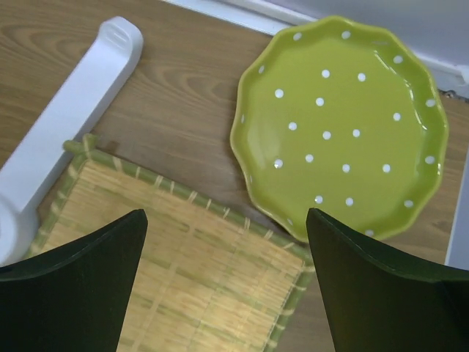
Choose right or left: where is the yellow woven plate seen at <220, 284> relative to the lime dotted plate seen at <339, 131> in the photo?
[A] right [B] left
B

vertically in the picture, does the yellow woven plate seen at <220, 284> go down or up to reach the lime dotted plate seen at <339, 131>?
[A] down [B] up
B

